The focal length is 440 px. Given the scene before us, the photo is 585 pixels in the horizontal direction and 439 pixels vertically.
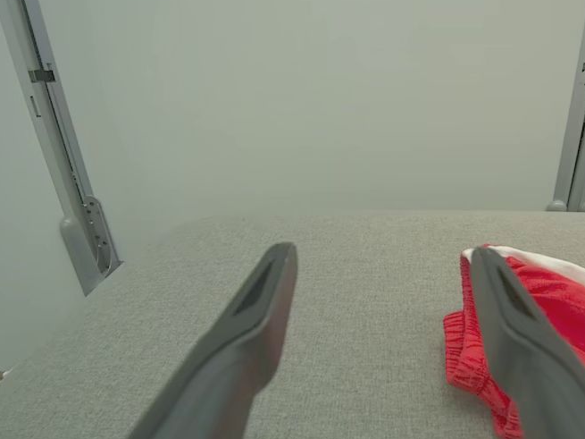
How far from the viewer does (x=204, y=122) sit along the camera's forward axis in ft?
2.924

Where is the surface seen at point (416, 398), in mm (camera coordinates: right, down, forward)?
(76, 110, 256)

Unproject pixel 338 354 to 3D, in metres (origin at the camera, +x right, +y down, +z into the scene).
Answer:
(0.032, 0.094, 0.299)

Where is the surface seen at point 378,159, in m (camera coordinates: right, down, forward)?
(0.170, -0.118, 0.851)

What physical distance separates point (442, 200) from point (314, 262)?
53.3 centimetres

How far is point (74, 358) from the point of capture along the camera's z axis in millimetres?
350

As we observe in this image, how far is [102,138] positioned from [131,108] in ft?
0.310

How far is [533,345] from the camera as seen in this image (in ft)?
0.240

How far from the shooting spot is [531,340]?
74mm

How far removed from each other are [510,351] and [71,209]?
0.937m

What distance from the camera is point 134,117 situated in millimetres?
916

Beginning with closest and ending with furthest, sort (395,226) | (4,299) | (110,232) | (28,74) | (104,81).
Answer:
(395,226)
(4,299)
(28,74)
(104,81)
(110,232)

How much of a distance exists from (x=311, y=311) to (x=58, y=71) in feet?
2.619

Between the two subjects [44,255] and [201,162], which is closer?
[44,255]

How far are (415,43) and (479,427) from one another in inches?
26.86

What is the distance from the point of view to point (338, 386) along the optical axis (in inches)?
10.78

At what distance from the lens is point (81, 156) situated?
0.974 meters

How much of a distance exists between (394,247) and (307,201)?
1.663 feet

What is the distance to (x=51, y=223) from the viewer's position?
850 mm

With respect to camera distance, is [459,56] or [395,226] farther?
[459,56]

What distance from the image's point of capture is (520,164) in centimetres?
79.2

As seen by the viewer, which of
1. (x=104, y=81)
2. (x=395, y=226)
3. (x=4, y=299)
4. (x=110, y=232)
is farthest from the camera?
(x=110, y=232)

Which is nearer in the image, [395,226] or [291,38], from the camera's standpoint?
[395,226]
